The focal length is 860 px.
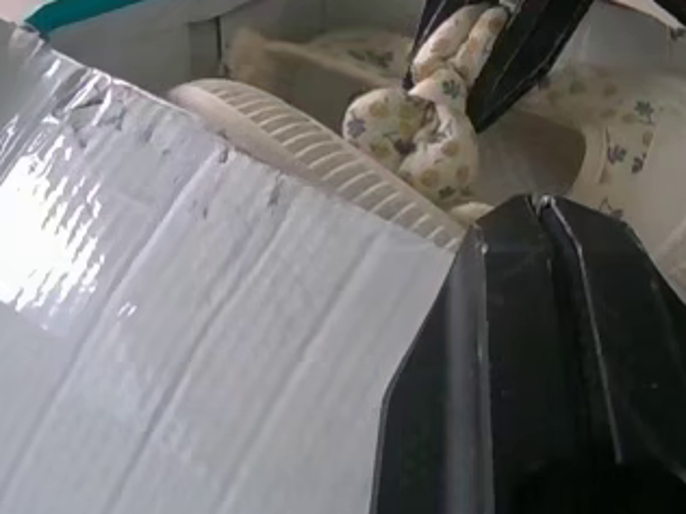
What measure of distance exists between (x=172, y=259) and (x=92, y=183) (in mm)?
28

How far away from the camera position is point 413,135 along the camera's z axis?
22.0 centimetres

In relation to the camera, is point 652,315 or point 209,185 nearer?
point 652,315

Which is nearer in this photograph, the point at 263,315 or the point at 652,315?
the point at 652,315

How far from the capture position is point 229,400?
16.1 cm

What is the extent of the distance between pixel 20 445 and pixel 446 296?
0.128 meters

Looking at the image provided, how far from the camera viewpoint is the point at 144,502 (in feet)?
0.540

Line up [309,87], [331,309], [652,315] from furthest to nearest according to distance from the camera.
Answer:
[309,87], [331,309], [652,315]

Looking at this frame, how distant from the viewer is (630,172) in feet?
0.735

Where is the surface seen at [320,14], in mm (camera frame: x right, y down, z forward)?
(-8, -89, 315)

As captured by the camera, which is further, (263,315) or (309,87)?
(309,87)

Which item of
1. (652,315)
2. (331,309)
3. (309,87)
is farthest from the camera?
(309,87)

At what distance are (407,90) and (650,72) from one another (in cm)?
7.2

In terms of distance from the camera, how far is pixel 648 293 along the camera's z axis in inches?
2.72

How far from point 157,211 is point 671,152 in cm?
13.1

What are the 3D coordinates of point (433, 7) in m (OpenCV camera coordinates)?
(0.027, -0.076, 0.256)

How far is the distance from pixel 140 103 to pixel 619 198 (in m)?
0.123

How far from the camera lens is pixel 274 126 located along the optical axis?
20.8 cm

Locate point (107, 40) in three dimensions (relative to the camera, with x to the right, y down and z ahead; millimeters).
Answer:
(-65, -60, 245)

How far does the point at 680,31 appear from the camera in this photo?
236mm

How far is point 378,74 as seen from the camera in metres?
0.270

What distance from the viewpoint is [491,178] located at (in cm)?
23.9

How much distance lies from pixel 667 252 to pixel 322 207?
0.102m
